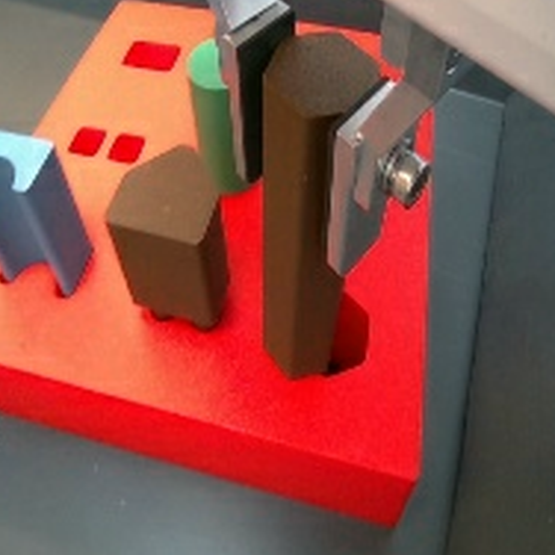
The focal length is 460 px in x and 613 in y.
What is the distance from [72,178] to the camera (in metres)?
0.255

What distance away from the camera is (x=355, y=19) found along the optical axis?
0.371 metres

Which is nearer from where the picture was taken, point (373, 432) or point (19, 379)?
point (373, 432)

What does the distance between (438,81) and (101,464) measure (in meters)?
0.204

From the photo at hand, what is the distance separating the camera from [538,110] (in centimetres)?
30.8

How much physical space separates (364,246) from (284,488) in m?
0.108

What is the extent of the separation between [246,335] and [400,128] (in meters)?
0.114

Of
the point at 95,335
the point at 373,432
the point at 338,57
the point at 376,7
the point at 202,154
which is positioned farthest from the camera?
the point at 376,7

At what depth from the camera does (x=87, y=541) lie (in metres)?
0.213

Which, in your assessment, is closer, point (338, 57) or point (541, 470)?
point (338, 57)

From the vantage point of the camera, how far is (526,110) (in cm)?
32.0

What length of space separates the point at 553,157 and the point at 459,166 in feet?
0.205

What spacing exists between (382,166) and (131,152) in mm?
206

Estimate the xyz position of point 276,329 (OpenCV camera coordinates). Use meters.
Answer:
(-0.001, 0.016, 0.186)

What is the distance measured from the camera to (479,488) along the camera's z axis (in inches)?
8.03

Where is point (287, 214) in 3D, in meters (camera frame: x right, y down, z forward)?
(0.003, -0.015, 0.147)

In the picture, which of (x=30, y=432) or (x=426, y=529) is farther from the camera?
(x=30, y=432)

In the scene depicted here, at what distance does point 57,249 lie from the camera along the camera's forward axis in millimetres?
203

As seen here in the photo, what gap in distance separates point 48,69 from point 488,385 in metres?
0.381

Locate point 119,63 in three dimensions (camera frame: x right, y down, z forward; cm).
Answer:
(-10.4, -10.6, 30.6)

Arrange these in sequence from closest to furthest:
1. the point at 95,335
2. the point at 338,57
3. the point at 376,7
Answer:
1. the point at 338,57
2. the point at 95,335
3. the point at 376,7

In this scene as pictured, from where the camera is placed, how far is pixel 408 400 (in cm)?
18.9

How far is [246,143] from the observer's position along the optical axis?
15.4 centimetres
